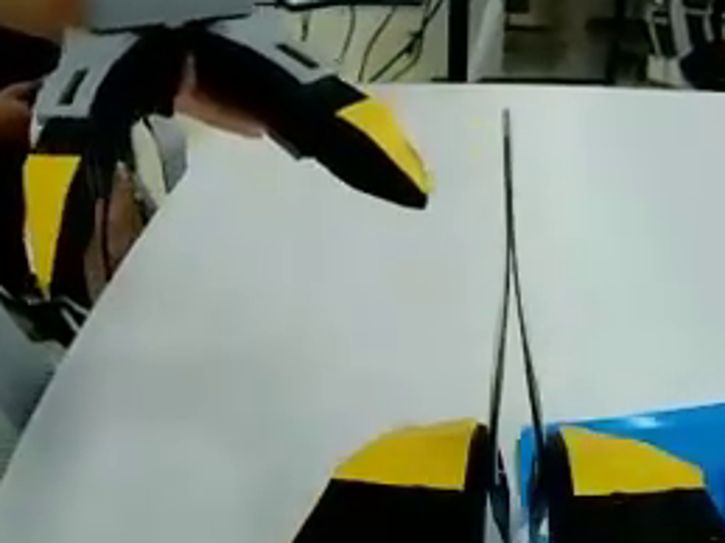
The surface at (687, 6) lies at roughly 181.3 cm from the camera.
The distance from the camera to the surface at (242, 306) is 37.7 cm.
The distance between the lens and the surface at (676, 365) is 29.9 cm.
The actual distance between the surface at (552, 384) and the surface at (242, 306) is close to 19.5 cm.
